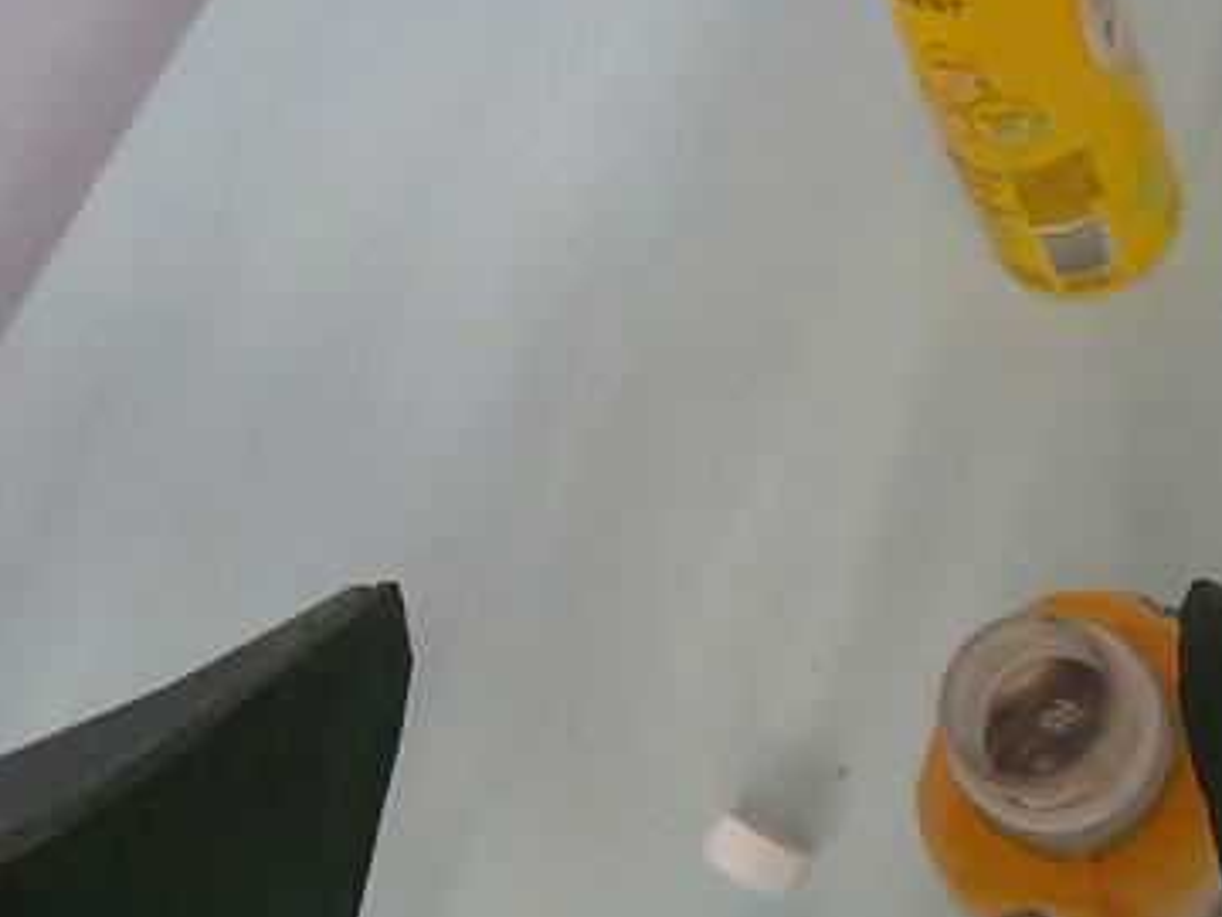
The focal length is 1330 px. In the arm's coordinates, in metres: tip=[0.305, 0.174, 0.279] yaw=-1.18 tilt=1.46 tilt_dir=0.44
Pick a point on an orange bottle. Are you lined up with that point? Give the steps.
Orange bottle: pixel (1067, 837)
Where the gripper would land if lowered straight down: (971, 786)
Offset right in the picture ≈ 0.012 m
Offset up in the picture ≈ -0.007 m
Picture right, in the arm's axes = (cos(yaw), sin(yaw)) = (cos(-1.18), sin(-1.18)) = (0.381, -0.925)
Picture up, in the arm's axes = (-sin(yaw), cos(yaw)) = (0.925, 0.381)
Move = offset right × picture right + offset up × picture up = 0.012 × (0.381, -0.925) + (-0.007) × (0.925, 0.381) = (-0.002, -0.014) m
Goal = tip + move = (0.305, 0.174) + (-0.002, -0.014) = (0.303, 0.160) m
Distance to move = √((-0.002)² + (-0.014)²) = 0.014 m
Lined up (within 0.02 m)? 0.014 < 0.02, so yes
